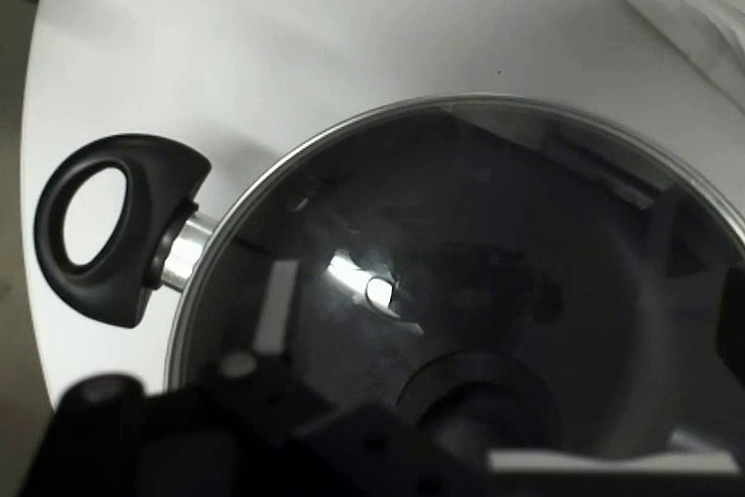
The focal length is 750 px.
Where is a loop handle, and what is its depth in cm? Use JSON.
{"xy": [154, 207], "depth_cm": 30.4}
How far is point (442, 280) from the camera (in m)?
0.289
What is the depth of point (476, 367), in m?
0.270
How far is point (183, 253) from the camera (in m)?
0.308
